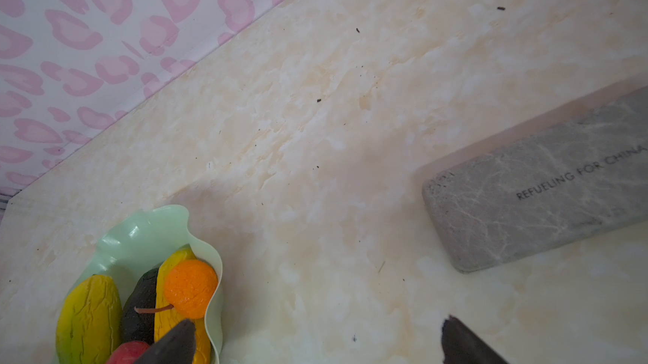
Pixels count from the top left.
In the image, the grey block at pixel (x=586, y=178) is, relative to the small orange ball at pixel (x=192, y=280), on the right.
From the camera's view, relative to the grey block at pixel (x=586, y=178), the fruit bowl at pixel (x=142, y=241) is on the left.
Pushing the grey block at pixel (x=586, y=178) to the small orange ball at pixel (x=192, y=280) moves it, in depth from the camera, farther
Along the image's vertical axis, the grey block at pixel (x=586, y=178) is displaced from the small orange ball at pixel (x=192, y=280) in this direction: up.
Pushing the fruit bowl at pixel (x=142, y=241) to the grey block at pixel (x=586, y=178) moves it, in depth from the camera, closer
